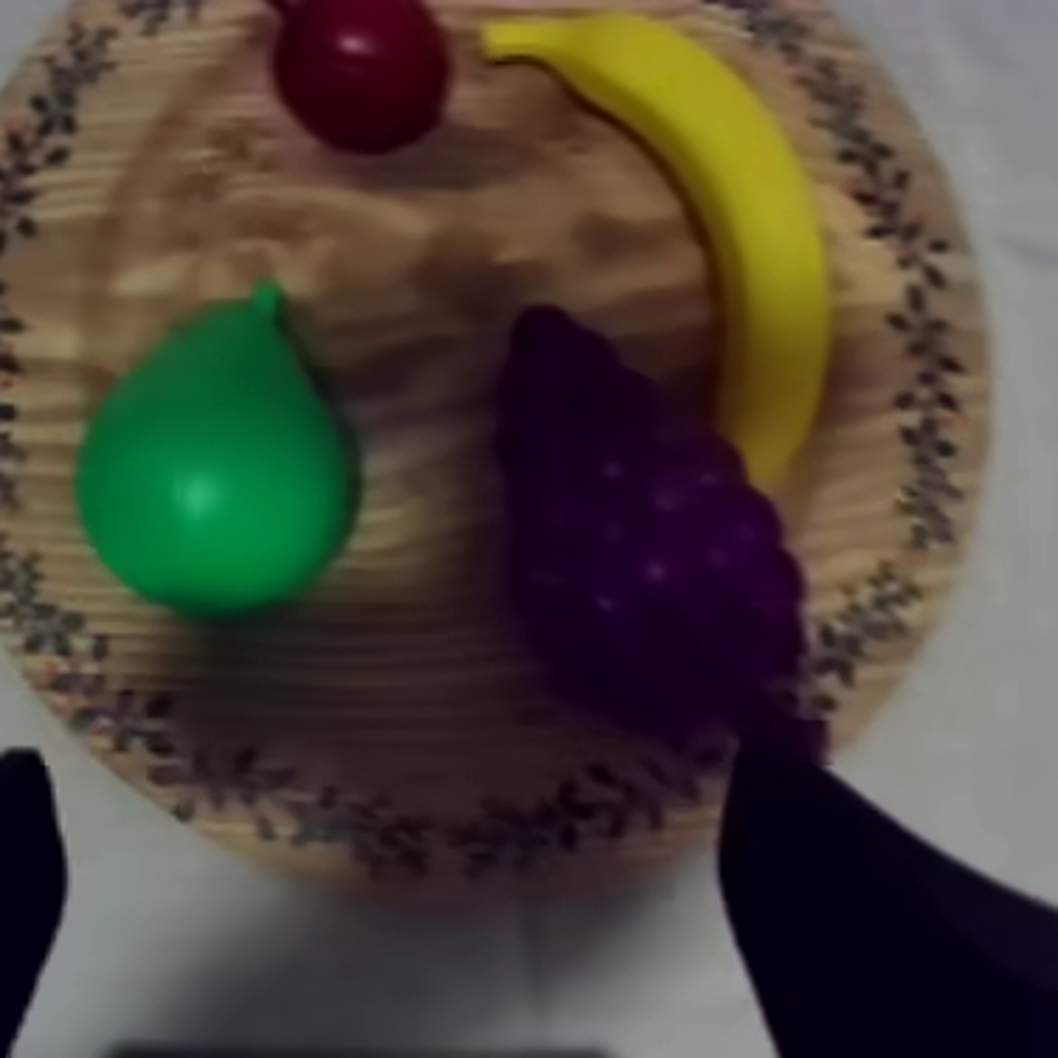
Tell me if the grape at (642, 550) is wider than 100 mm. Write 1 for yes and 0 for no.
0
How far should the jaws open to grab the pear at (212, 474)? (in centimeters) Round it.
Around 6 cm
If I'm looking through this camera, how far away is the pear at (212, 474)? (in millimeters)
Around 231 mm
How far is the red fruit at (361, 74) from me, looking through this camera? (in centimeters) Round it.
Around 26 cm
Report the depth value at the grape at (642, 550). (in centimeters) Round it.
Around 24 cm
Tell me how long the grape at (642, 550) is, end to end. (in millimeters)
Around 111 mm
